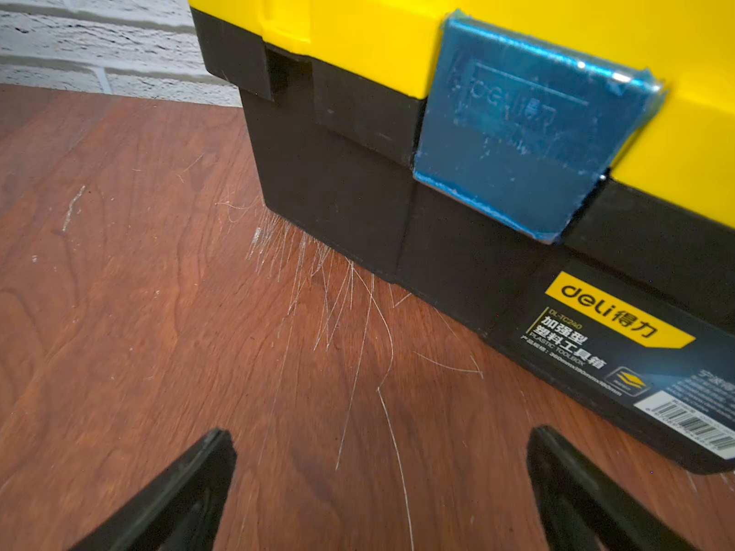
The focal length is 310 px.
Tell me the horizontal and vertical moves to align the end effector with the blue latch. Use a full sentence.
Aiming the tool tip at the blue latch without moving forward requires 1.9 inches to the right and 3.4 inches up.
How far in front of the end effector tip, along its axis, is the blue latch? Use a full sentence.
In the gripper's forward direction, the gap from the tips to the blue latch measures 1.9 inches.
